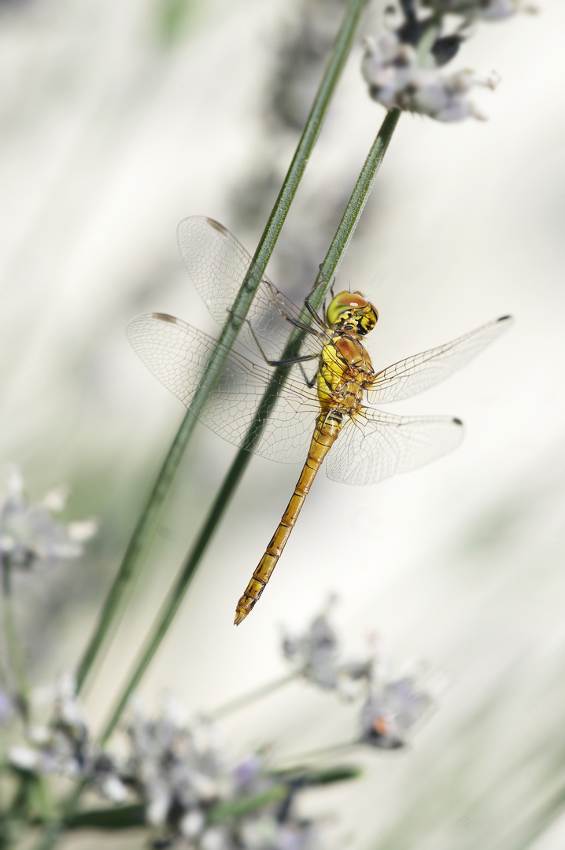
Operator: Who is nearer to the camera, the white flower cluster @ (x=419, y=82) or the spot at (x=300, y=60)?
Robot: white flower cluster @ (x=419, y=82)
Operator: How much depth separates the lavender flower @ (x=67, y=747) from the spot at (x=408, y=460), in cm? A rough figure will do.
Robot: 3
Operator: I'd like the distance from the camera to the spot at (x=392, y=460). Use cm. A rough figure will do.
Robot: 13
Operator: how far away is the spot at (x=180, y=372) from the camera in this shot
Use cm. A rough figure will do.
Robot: 11
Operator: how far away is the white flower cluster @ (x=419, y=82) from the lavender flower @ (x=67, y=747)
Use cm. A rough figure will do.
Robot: 8
